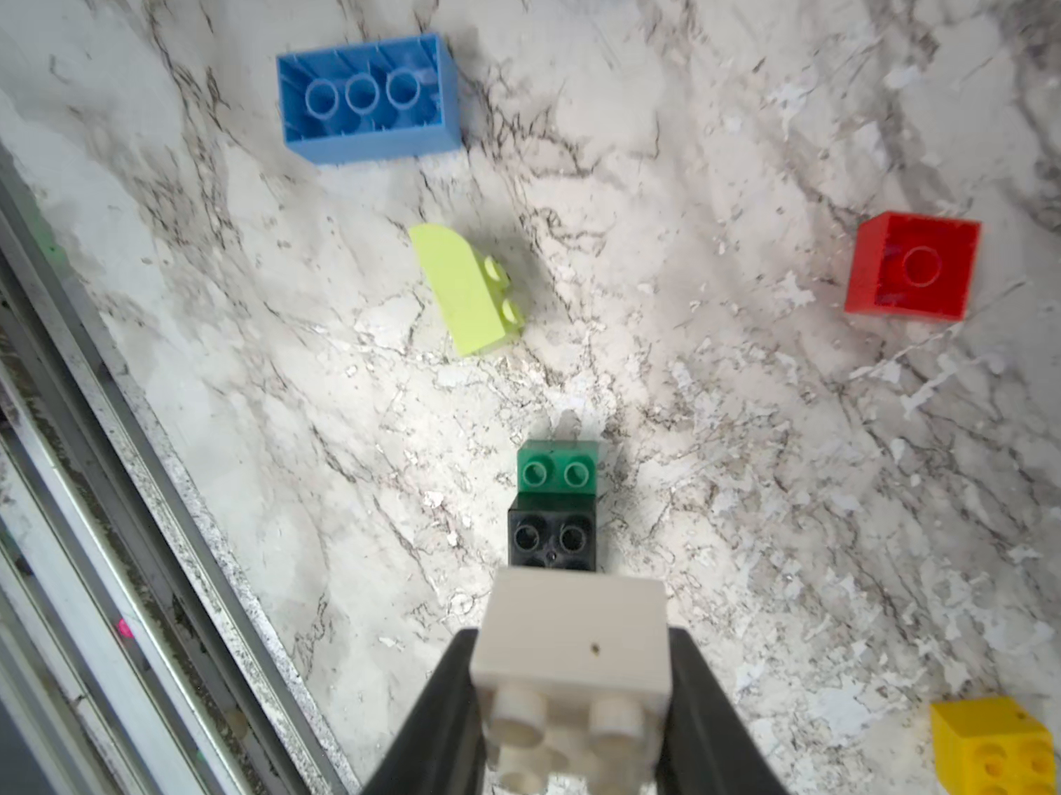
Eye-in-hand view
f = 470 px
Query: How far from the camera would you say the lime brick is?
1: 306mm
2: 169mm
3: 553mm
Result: 2: 169mm
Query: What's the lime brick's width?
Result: 26mm
